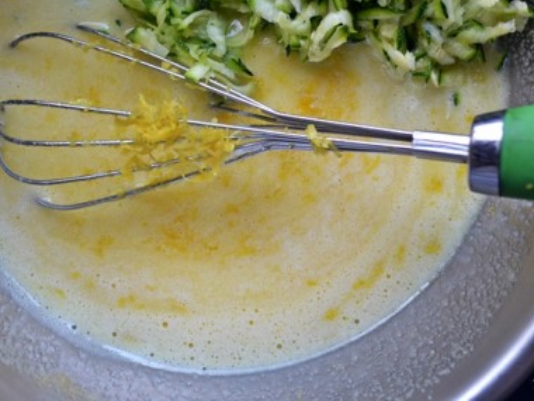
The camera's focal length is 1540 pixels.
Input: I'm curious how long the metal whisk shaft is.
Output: I make the metal whisk shaft about 13.0 centimeters.
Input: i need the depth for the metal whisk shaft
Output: Approximately 43.4 centimeters.
